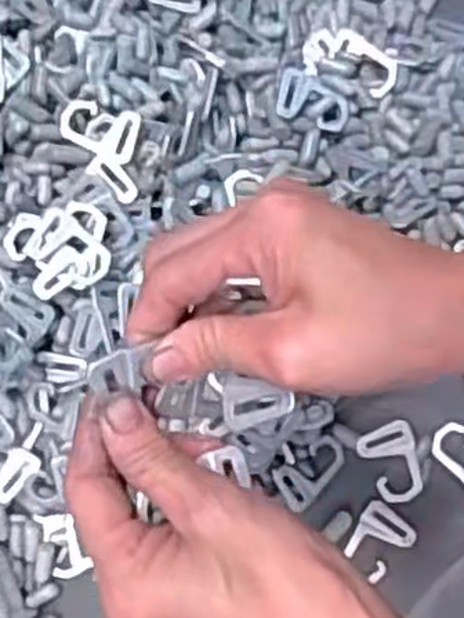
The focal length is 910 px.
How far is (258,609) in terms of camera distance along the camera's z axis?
0.268m

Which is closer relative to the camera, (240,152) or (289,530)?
(289,530)

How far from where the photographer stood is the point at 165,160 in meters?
0.498

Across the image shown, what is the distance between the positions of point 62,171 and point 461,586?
0.300 metres

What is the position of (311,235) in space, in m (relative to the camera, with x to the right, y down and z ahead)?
(0.023, -0.022, 0.271)

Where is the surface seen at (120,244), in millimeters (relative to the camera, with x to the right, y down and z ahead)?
(-60, -34, 485)

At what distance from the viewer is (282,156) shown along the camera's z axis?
1.671ft

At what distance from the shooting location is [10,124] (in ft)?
1.622

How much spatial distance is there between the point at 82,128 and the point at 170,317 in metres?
0.233

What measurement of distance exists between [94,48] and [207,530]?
0.324 metres

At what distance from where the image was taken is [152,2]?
528mm

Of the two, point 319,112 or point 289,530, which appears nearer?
point 289,530

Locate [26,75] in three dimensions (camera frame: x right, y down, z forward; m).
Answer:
(-0.115, -0.131, 0.510)

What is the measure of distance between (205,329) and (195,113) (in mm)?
234

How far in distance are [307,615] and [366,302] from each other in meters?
0.095

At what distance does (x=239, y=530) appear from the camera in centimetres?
27.9

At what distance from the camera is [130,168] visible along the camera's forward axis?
49.1cm

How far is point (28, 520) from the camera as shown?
1.600 ft

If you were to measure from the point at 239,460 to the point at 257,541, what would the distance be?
0.144 feet

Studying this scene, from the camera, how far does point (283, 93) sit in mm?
510

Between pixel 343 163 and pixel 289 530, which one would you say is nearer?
pixel 289 530
